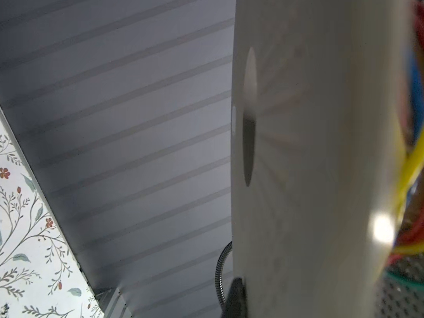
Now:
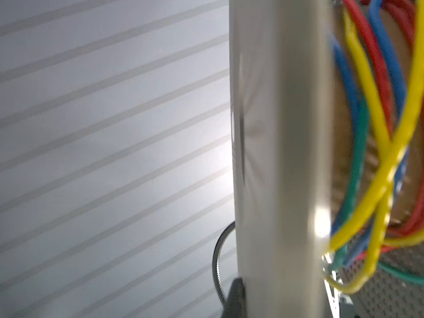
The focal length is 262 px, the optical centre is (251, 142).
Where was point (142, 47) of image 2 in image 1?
[226, 42]
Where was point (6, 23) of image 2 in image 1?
[121, 20]
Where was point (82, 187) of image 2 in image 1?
[167, 165]
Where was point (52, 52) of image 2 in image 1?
[153, 45]
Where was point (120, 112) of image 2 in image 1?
[202, 100]
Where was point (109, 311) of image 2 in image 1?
[179, 280]
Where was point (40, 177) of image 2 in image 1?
[135, 152]
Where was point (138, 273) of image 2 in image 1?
[206, 251]
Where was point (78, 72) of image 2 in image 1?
[172, 63]
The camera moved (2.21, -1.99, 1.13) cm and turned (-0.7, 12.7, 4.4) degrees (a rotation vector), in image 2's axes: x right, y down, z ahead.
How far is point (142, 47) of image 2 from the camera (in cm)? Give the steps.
In image 1: (226, 42)
Lens distortion: small, but non-square pixels can throw off triangulation
Depth ≈ 45.1 cm
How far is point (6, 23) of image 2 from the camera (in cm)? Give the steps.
In image 1: (121, 20)
Lens distortion: small, but non-square pixels can throw off triangulation
Depth ≈ 38.4 cm
